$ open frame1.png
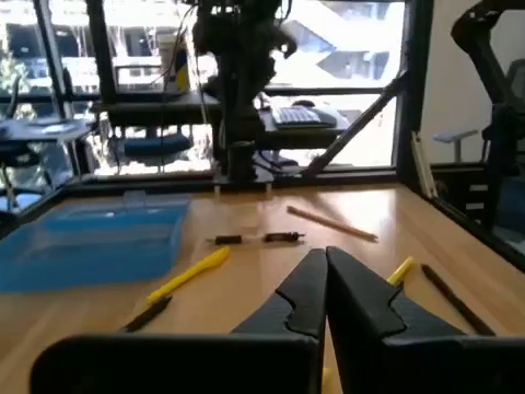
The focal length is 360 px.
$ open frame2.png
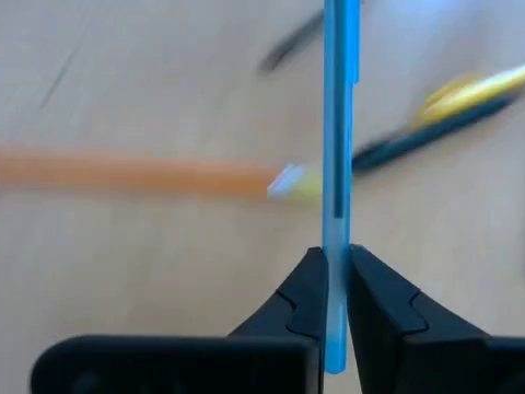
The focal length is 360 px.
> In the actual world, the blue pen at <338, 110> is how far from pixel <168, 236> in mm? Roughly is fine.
~86 mm
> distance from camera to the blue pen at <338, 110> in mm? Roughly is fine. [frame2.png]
~104 mm
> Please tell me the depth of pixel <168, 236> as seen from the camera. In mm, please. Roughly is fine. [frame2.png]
~148 mm
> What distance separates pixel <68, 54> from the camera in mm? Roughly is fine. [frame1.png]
~3019 mm
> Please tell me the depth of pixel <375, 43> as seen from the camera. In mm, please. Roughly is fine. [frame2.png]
~207 mm
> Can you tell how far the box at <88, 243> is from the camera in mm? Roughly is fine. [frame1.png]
~560 mm
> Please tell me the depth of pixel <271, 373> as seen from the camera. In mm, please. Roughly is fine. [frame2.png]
~36 mm
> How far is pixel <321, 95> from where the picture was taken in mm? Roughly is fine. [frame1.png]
~3381 mm
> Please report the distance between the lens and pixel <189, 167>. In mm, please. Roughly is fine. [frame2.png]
~158 mm
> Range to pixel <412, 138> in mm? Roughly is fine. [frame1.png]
~731 mm
